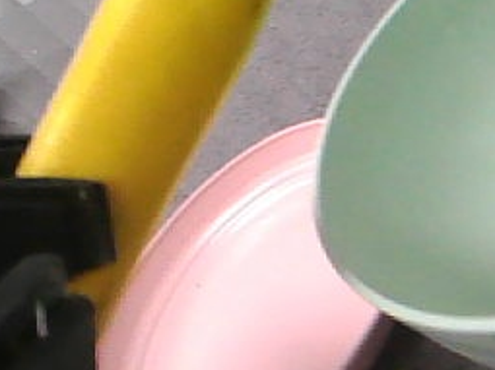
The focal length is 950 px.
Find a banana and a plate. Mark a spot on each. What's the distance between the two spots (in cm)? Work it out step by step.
Banana: at (162, 53), depth ≈ 23.4 cm
Plate: at (239, 339), depth ≈ 45.4 cm
Offset in the image plane ≈ 13.6 cm
Depth offset = 45.4 - 23.4 = 22.0 cm
Distance = √(offset in the image plane² + depth offset²) = √(13.6² + 22.0²) = 25.9 cm
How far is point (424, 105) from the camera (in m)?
0.378
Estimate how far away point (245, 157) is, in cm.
52.7
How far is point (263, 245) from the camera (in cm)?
49.8
